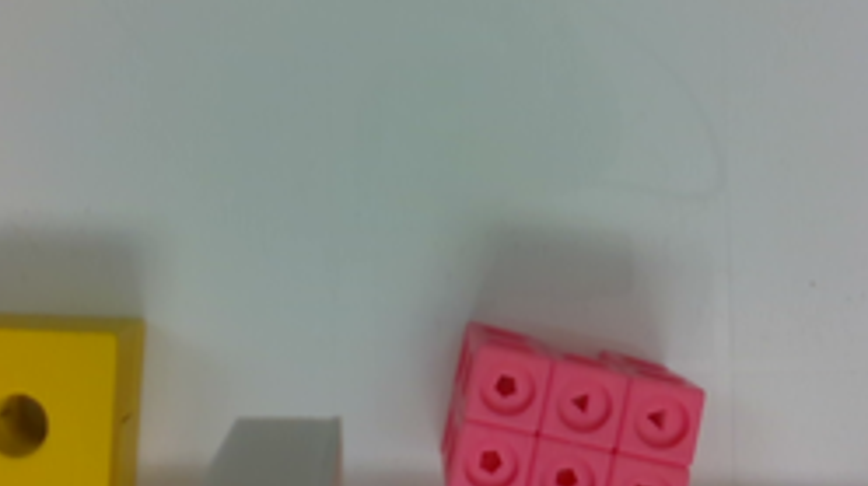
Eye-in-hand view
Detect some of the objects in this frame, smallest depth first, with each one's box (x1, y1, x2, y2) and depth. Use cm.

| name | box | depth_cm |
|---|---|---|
| pink connecting cube block | [620, 367, 707, 465] | 27.2 |
| pink connecting cube block | [539, 353, 630, 451] | 27.2 |
| pink connecting cube block | [455, 322, 553, 434] | 27.3 |

